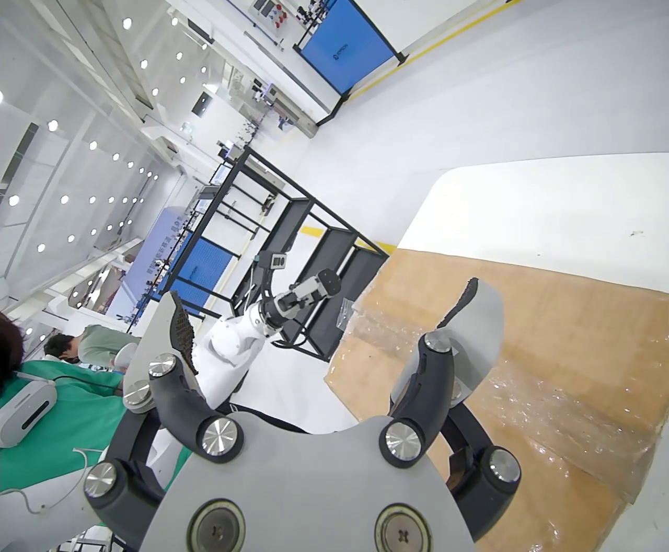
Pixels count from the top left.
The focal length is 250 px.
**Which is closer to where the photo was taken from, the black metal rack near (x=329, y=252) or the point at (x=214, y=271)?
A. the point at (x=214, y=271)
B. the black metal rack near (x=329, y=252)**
B. the black metal rack near (x=329, y=252)

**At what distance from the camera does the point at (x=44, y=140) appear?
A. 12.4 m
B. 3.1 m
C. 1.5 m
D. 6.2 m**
B. 3.1 m

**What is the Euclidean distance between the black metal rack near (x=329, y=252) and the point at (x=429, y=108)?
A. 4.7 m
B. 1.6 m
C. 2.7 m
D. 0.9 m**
B. 1.6 m

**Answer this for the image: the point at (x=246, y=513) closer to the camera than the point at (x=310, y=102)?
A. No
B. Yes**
B. Yes

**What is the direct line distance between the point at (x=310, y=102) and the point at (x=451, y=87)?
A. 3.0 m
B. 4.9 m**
A. 3.0 m

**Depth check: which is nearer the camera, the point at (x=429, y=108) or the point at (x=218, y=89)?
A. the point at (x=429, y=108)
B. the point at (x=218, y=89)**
A. the point at (x=429, y=108)

